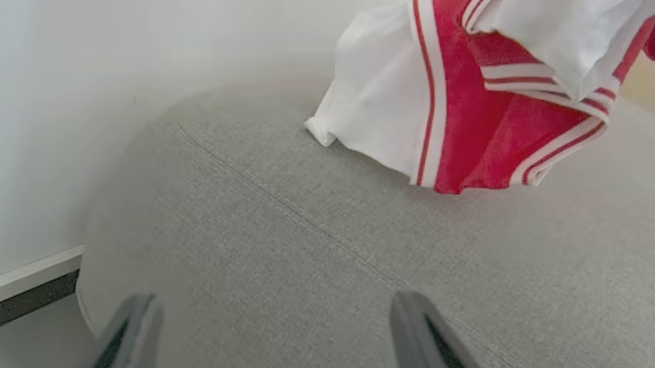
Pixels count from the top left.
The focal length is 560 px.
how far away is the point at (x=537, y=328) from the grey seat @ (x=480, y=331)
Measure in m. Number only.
0.038
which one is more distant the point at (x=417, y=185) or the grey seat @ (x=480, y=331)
point at (x=417, y=185)
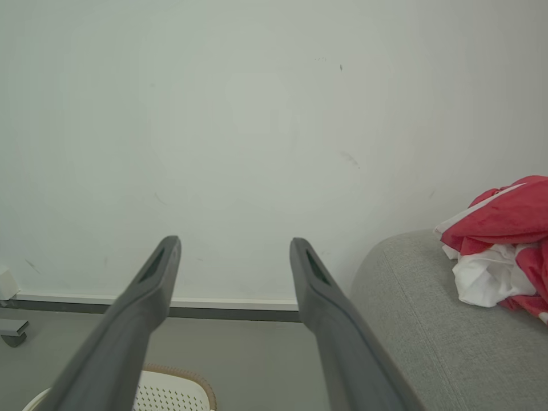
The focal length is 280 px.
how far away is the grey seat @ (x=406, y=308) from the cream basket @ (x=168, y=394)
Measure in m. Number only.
0.437
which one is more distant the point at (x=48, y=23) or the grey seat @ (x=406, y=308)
point at (x=48, y=23)
